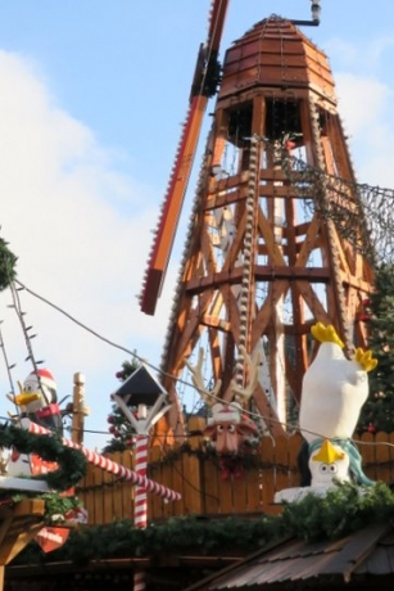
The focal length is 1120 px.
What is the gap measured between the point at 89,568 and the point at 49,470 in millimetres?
1380

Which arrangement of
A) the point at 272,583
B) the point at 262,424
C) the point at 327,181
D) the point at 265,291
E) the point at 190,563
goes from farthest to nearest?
the point at 265,291, the point at 327,181, the point at 262,424, the point at 190,563, the point at 272,583

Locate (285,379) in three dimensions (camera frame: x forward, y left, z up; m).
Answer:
(27.70, -2.19, -2.08)

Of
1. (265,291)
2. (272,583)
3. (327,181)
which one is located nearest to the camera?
(272,583)

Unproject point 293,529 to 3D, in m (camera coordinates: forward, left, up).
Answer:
(8.32, -0.72, -1.76)

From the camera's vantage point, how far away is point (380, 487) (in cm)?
793

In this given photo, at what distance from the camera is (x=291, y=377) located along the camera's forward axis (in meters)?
28.5

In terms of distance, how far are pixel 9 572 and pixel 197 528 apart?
7.18ft

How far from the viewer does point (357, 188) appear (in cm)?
1776

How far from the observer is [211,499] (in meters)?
13.0

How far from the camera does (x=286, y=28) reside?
28960 millimetres

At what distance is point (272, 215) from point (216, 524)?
17.6m

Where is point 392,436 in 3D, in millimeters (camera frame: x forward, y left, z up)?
(13094, -2297, -1653)

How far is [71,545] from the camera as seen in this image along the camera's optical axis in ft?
33.7

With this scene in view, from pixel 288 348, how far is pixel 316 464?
18.2 metres

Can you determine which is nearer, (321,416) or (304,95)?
(321,416)

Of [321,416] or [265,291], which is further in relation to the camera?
[265,291]

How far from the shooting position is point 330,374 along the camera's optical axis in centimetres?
1094

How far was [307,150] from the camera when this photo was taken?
27.6 m

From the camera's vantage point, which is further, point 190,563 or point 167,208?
point 167,208

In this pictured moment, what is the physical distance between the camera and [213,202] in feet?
91.9

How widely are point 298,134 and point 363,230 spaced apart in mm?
9577

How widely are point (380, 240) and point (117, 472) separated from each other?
8.79 metres
